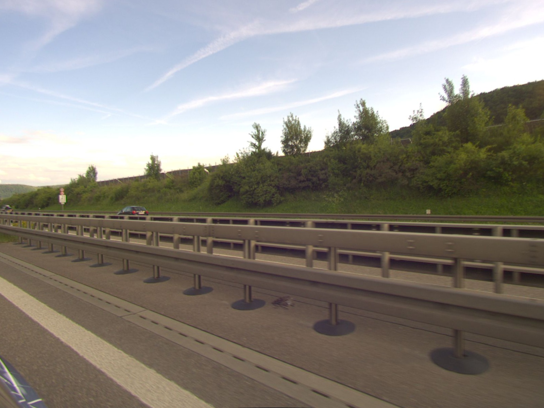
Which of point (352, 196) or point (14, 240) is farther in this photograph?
point (352, 196)

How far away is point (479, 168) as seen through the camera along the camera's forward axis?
24.5 m

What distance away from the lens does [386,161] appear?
1109 inches

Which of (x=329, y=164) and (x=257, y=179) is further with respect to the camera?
(x=257, y=179)

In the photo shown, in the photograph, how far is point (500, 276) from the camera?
3926mm

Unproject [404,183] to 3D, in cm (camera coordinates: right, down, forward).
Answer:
(1045, -155, 2673)

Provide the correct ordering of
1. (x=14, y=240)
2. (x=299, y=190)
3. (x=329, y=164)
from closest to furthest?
(x=14, y=240) → (x=329, y=164) → (x=299, y=190)

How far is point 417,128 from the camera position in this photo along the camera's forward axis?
28.5m

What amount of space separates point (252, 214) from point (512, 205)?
19662 millimetres

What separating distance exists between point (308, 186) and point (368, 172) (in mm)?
7382

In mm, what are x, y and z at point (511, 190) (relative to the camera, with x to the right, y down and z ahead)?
(15563, -829, 21837)

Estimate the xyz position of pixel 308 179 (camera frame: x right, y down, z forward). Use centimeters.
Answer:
(362, -235, 3340)

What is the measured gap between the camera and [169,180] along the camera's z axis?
53.8 metres

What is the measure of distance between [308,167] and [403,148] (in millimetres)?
9108

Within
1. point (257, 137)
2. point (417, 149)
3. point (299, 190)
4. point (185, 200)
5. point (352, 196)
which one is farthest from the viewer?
point (185, 200)

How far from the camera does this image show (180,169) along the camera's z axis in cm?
6091

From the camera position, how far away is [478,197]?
22.9m

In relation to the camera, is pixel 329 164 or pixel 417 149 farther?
pixel 329 164

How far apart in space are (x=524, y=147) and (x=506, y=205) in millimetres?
3798

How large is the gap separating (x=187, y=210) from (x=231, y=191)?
265 inches

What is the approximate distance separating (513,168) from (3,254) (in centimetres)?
2665

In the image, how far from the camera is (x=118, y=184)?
7580 cm

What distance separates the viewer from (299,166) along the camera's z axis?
34088mm
